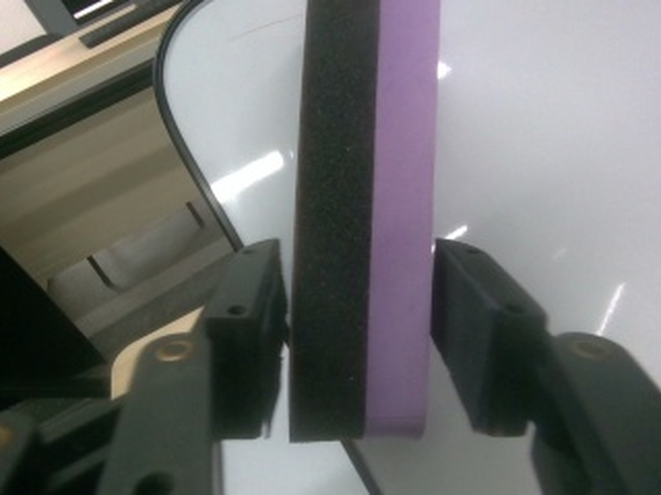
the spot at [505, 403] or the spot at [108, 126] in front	the spot at [505, 403]
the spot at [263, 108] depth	13.8 cm
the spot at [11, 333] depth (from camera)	106.4 cm
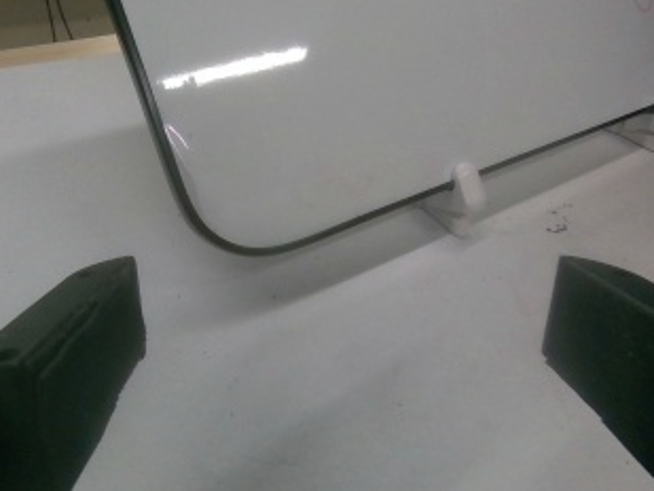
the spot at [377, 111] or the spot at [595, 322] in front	the spot at [595, 322]
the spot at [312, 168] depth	17.9 cm
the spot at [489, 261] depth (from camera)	21.9 cm
